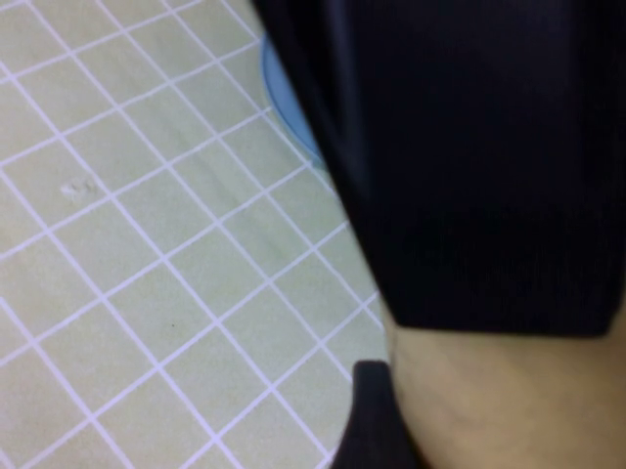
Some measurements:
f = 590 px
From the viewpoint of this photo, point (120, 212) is 313 millimeters away.
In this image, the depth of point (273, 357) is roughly 308 millimeters.
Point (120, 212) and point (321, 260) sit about 112 millimeters from each other.
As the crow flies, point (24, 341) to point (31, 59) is 159 millimeters.
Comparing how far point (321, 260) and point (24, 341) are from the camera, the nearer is point (24, 341).
